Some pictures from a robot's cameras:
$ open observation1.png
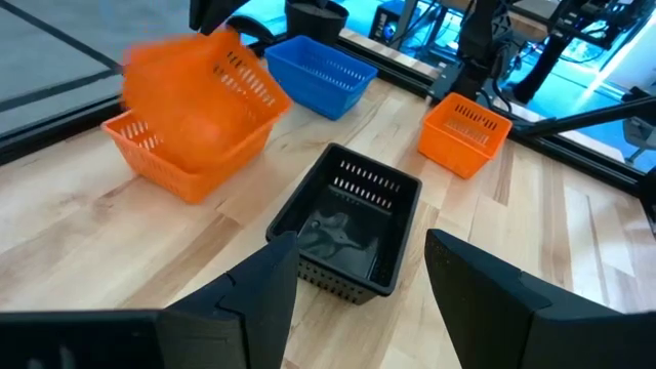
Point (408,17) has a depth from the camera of 174 cm.
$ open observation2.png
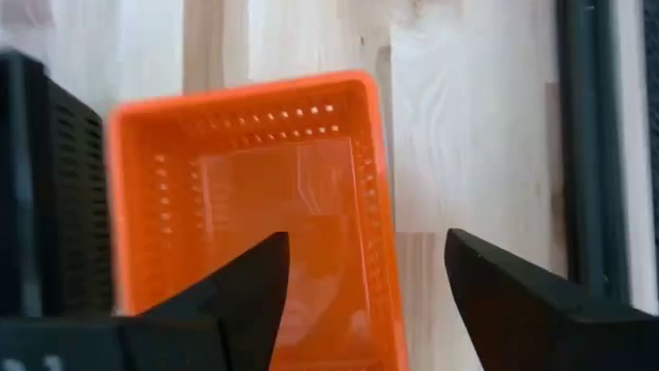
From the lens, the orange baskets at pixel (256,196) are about 21 cm away.
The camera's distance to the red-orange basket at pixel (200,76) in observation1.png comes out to 33 cm.
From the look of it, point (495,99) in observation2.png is 21 cm from the camera.
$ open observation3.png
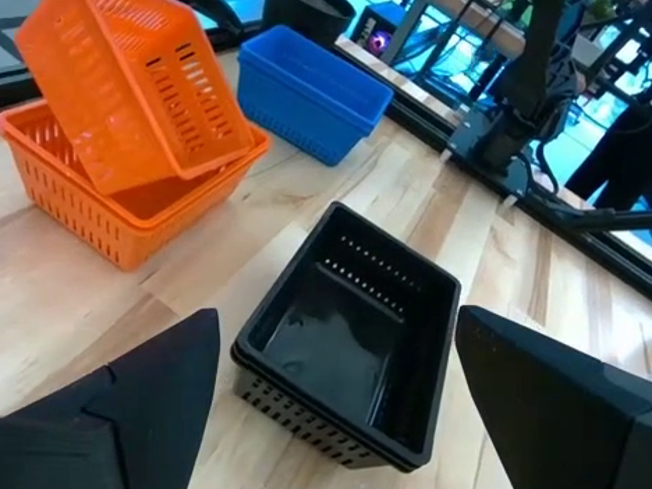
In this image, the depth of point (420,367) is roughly 29 cm.
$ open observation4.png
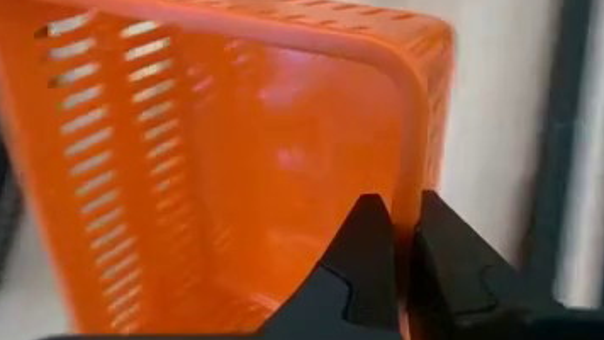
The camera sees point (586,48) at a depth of 37 cm.
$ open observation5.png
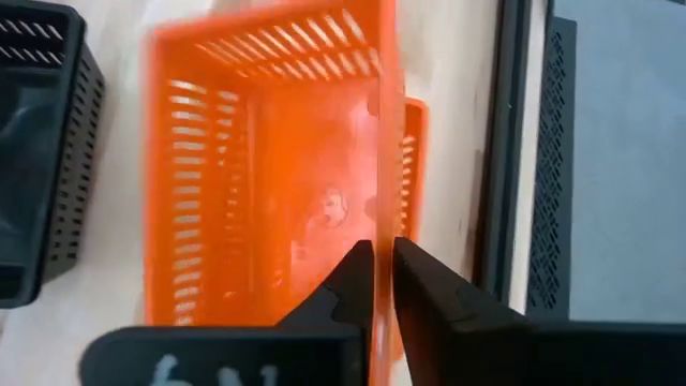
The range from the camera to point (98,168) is 23 cm.
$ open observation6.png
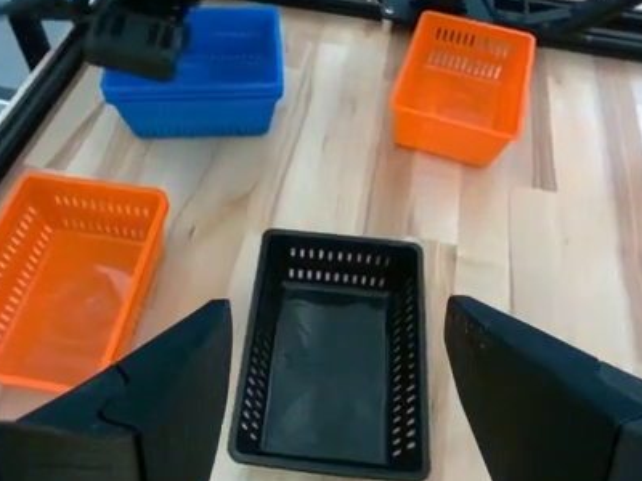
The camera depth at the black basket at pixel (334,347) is 38 cm.
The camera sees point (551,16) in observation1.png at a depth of 167 cm.
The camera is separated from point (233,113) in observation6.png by 46 cm.
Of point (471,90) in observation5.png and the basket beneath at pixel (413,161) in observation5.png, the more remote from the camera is point (471,90) in observation5.png.
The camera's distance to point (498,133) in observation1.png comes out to 55 cm.
